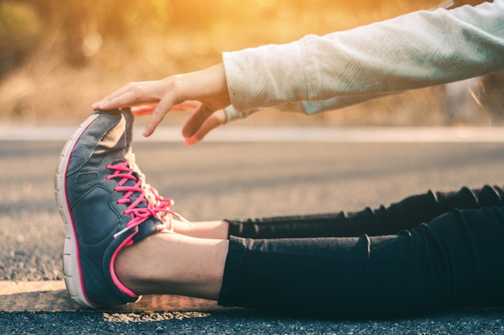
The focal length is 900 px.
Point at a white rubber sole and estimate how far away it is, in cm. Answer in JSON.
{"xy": [68, 222], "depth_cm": 117.7}
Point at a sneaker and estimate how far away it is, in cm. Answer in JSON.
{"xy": [101, 210], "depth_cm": 117.7}
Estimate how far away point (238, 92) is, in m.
1.14
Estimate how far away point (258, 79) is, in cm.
113.9
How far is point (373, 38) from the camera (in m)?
1.14
